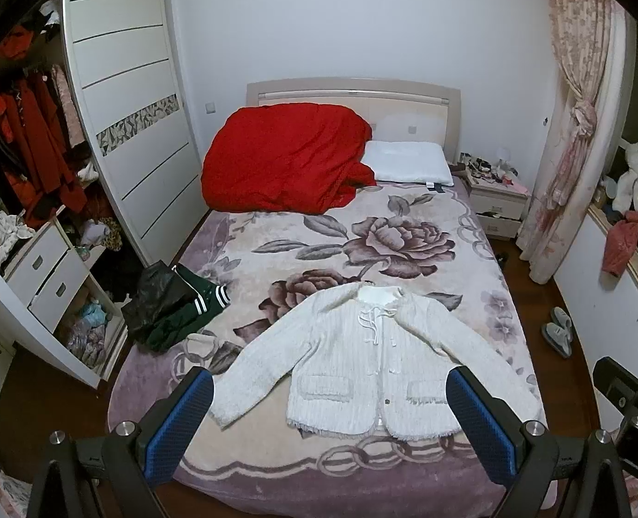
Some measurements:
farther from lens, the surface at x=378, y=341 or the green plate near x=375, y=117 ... green plate not visible
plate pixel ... can't see any plate
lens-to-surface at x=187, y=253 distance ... 113.3 centimeters
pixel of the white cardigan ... x=372, y=364
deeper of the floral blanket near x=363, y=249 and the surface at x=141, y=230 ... the surface at x=141, y=230
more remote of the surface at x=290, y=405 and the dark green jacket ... the dark green jacket
